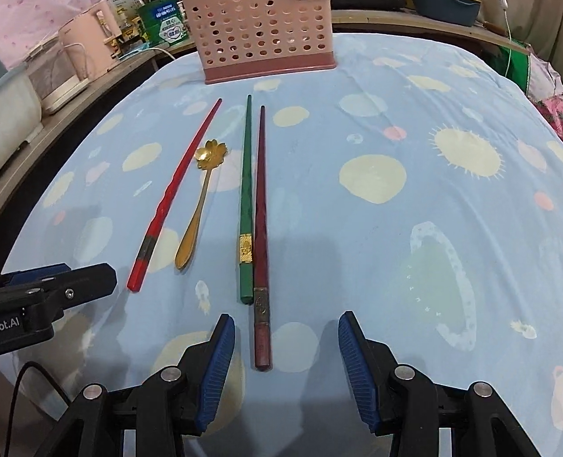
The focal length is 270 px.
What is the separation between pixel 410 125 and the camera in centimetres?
20.6

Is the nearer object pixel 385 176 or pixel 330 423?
pixel 330 423

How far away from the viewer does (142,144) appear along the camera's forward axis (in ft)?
0.88

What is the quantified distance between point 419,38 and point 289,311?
2.028 feet

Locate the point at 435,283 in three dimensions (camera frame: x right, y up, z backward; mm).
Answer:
(78, -27, -123)

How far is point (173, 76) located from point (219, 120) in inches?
10.28

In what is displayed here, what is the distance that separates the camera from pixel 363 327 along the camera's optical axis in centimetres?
11.7

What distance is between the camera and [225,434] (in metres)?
0.09

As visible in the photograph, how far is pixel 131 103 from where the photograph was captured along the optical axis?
37.8cm

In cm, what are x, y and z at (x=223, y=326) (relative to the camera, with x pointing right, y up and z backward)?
(-2.4, -4.0, -10.6)

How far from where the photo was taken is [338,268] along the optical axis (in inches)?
5.45

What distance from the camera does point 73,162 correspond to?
0.31m

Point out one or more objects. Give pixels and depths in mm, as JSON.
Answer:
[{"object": "green chopstick", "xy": [246, 195], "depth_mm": 181}, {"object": "dark red chopstick", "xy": [260, 230], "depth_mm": 158}]

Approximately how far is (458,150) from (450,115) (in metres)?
0.06

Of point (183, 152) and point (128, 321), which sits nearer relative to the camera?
point (128, 321)

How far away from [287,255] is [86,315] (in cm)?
14.2

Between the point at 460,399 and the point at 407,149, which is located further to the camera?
the point at 407,149

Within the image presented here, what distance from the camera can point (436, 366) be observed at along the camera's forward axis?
0.10m
